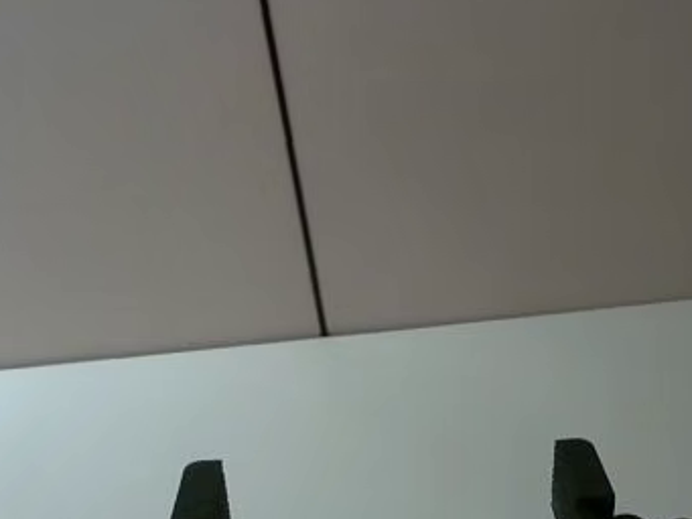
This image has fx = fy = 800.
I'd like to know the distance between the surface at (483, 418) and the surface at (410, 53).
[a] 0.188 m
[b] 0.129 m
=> a
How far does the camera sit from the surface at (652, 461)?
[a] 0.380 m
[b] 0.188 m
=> a
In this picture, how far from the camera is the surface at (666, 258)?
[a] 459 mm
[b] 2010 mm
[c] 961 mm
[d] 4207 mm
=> a
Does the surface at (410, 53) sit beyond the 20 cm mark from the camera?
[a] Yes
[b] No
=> a
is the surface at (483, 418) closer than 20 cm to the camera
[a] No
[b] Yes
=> a
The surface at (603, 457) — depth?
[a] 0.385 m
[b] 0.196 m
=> a
